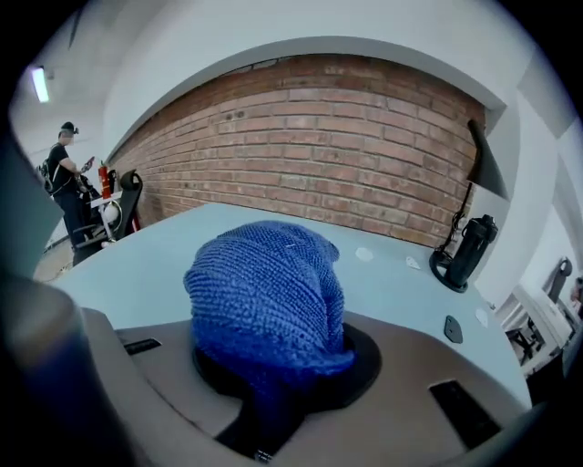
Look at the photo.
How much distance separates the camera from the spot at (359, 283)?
approx. 27.4 cm
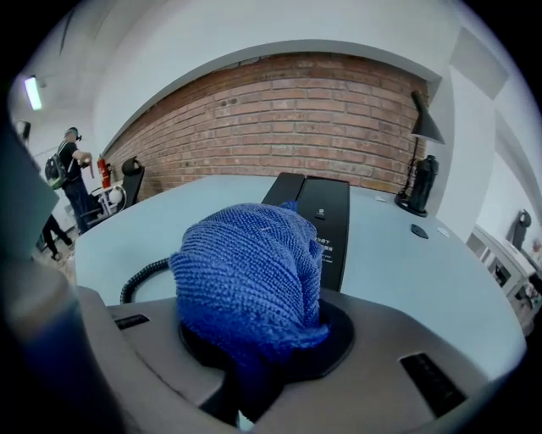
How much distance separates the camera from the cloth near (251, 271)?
approx. 5.3 cm
